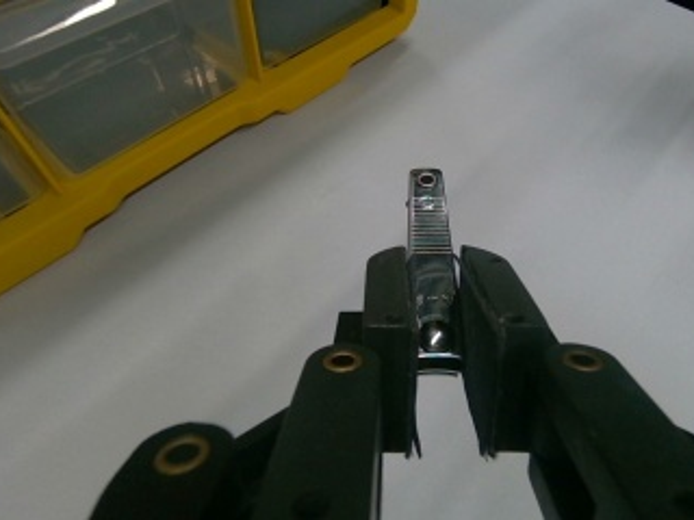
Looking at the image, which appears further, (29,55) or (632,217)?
(632,217)

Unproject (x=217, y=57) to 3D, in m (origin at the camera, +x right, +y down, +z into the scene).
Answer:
(-0.067, -0.107, 0.253)

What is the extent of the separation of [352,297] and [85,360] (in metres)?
0.120

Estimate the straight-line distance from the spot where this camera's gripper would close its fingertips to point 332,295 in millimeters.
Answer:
122

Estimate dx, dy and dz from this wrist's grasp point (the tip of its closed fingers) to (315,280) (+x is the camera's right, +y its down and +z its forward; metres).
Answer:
(-0.034, 0.003, 0.124)

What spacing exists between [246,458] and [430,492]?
148mm

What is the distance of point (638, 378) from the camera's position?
0.212 m

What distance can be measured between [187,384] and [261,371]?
31 mm

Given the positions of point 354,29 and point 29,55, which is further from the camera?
point 354,29

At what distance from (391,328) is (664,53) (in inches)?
15.77

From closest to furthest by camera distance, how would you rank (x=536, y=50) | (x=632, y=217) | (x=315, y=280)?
(x=315, y=280) < (x=632, y=217) < (x=536, y=50)

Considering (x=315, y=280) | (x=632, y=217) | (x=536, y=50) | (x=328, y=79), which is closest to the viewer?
(x=315, y=280)

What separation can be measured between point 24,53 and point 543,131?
0.272m

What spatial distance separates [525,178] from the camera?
0.275 meters

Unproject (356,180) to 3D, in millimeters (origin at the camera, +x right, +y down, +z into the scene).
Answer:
(6, -45, 271)

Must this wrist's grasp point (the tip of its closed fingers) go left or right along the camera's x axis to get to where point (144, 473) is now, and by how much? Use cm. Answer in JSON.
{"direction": "left", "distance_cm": 4.2}

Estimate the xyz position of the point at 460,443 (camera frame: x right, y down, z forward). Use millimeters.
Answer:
(48, 78, 196)

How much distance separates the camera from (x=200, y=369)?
0.212 meters

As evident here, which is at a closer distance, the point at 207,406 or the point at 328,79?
the point at 207,406

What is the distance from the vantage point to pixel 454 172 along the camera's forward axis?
27.7 cm

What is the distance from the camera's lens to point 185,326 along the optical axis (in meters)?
0.223

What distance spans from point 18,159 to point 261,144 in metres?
0.118

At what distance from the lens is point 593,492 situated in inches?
2.04

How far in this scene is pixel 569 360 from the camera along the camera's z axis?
0.068m

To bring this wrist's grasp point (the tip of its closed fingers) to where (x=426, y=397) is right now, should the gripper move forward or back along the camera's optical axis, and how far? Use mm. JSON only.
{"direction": "forward", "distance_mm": 93}

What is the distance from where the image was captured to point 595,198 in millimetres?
269

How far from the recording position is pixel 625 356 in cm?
21.7
